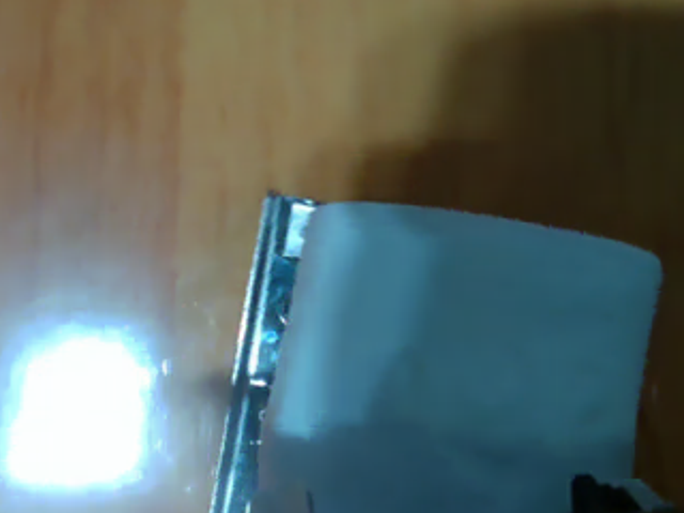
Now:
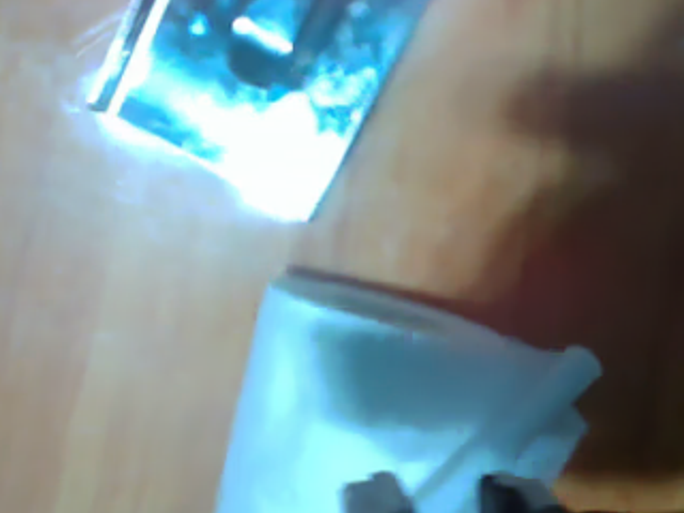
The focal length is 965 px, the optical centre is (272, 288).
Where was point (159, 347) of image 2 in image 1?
out of view
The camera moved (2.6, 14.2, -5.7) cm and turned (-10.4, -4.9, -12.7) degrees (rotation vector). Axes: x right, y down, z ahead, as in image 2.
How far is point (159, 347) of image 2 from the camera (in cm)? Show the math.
Same point in image 1: out of view, so can't triangulate
Depth ~ 41.6 cm
